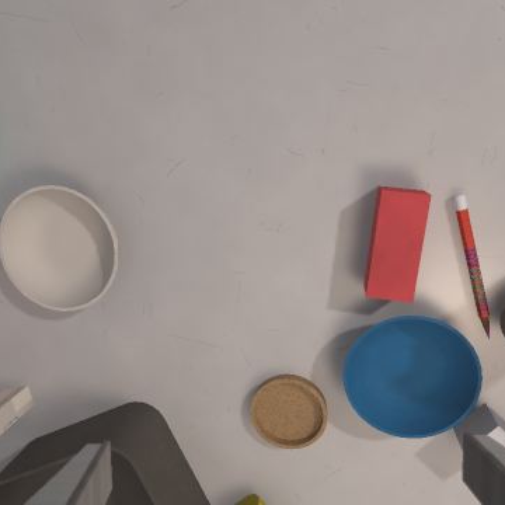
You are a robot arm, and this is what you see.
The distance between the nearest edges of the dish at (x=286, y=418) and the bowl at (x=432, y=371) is 3 centimeters.
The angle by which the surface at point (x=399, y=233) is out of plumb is 90 degrees.
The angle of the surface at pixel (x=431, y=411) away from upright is 40 degrees.
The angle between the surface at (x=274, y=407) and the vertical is 90 degrees.
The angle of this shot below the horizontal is 74 degrees.
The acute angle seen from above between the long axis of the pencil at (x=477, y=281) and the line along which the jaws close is 75 degrees.
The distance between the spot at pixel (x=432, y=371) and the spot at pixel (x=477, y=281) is 9 centimeters.
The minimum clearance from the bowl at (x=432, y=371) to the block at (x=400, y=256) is 1 centimeter.
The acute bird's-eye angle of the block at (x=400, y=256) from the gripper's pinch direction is 84 degrees.
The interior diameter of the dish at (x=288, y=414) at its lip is 6 centimeters.
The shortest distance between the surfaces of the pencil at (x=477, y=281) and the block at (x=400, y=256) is 2 centimeters.
